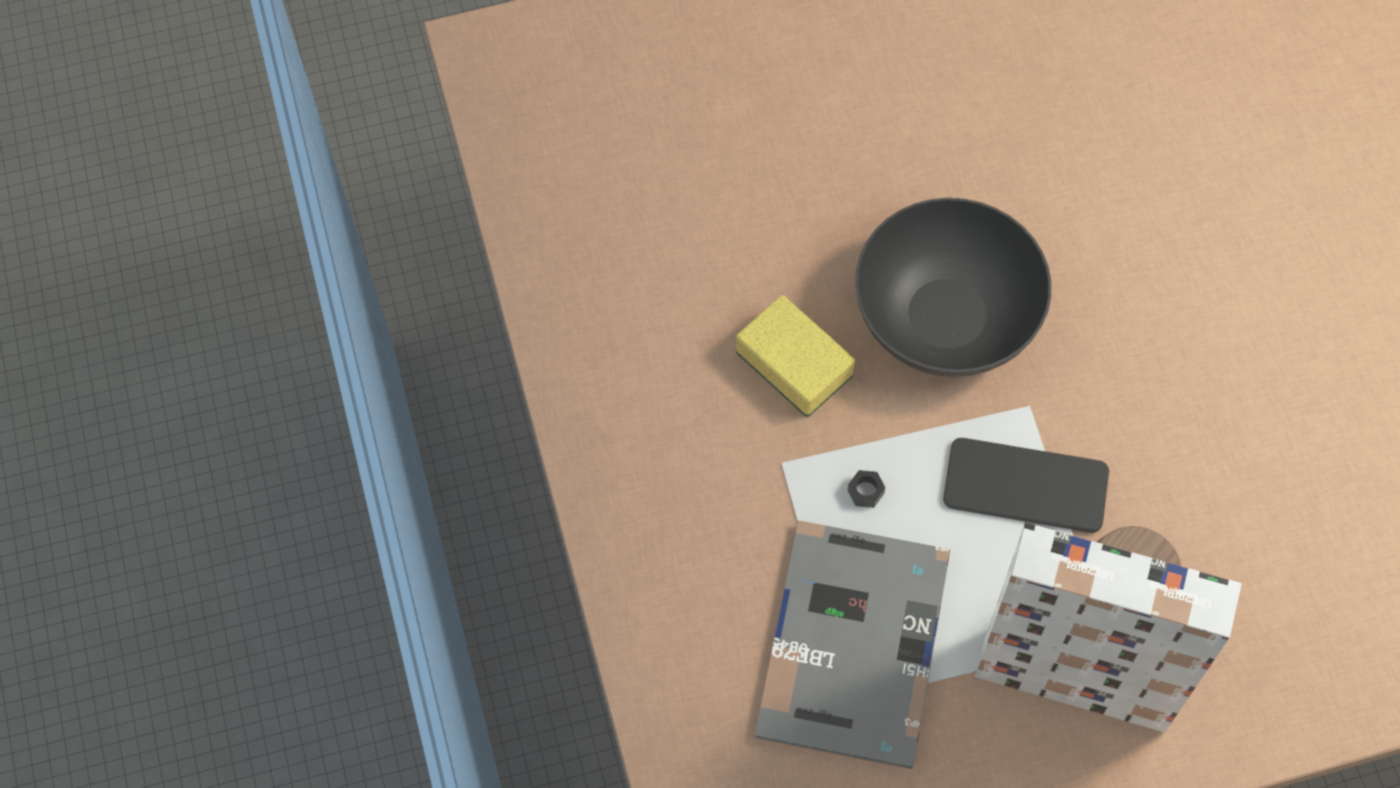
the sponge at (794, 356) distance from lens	2.2 meters
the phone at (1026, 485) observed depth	2.1 meters
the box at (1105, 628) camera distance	1.8 meters
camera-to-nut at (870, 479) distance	2.1 meters
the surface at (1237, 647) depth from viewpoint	2.1 meters
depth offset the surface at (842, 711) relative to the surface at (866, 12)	-0.3 meters
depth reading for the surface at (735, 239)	2.3 meters
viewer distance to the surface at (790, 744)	2.0 meters
